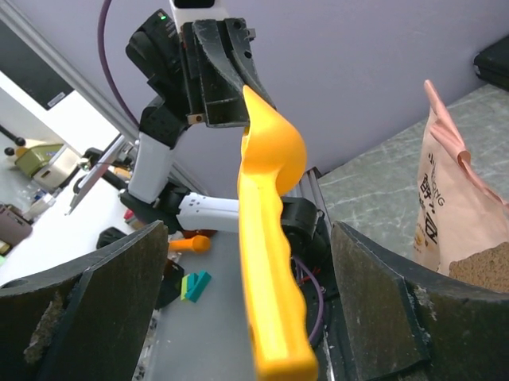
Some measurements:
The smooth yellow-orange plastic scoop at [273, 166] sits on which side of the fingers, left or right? right
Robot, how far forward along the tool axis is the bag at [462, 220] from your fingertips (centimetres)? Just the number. 5.6
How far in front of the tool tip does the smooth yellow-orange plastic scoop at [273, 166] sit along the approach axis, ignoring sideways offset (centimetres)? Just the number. 4.8
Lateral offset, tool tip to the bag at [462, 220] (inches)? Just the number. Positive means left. -6.4
